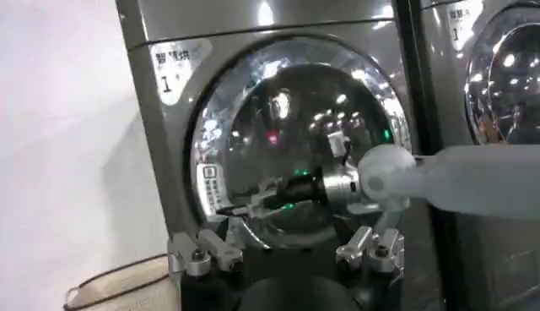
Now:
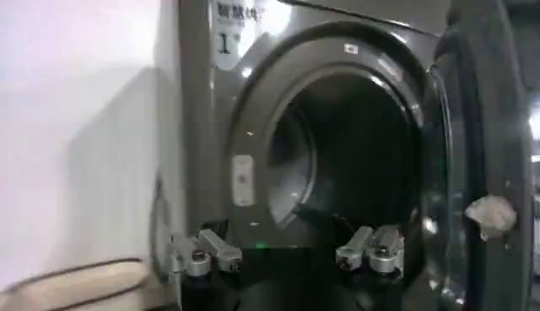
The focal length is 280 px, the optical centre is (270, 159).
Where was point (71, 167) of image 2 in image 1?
[109, 185]
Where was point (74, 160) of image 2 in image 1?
[110, 179]
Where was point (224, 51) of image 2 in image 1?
[168, 90]
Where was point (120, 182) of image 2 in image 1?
[149, 191]
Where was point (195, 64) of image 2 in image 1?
[149, 104]
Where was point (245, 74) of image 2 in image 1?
[189, 102]
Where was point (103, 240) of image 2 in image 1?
[145, 241]
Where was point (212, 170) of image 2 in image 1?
[177, 183]
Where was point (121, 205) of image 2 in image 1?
[154, 210]
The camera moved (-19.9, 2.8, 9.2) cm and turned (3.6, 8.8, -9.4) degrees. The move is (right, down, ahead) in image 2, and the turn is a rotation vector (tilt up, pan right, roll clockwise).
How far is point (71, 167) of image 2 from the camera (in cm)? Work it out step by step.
Same point in image 1: (109, 185)
Lens distortion: small
With the camera's turn undone = (109, 185) rotated by (-3.6, -8.8, 9.4) degrees = (41, 173)
Parallax in x = 41 − 71 = -30 px
Pixels from centre = 41 − 270 = -229 px
Depth = (focal length × move right − pixels from centre × move ahead) ÷ parallax = (280 × (-19.9) − (-229) × 9.2) ÷ (-30) = (-5572 − (-2106.8)) ÷ (-30) = -3465.2 ÷ (-30) = 115.5 cm
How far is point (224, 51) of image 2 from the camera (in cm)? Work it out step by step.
Same point in image 1: (168, 90)
Lens distortion: small
With the camera's turn undone = (168, 90) rotated by (-3.6, -8.8, 9.4) degrees = (131, 84)
Parallax in x = 131 − 224 = -93 px
Pixels from centre = 131 − 270 = -139 px
Depth = (focal length × move right − pixels from centre × move ahead) ÷ parallax = (280 × (-19.9) − (-139) × 9.2) ÷ (-93) = (-5572 − (-1278.8)) ÷ (-93) = -4293.2 ÷ (-93) = 46.2 cm
